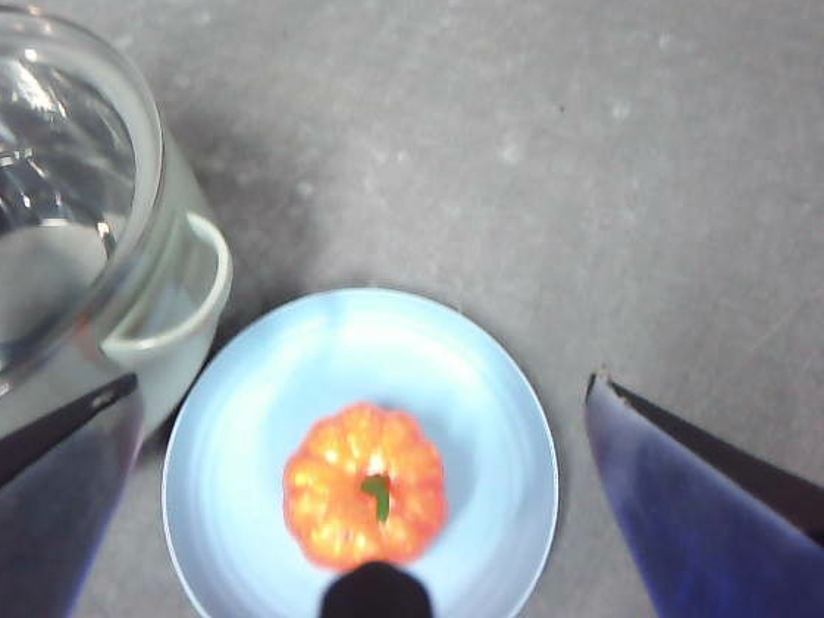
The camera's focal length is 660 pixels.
Which side edge of the image, left or right, would the lid at [22, 134] reach first if pushed sideways along the shortest route out? Answer: Left
Swinging the camera right or left would put the lid at [22, 134] closer to the centre of view. Which is it? Answer: Left
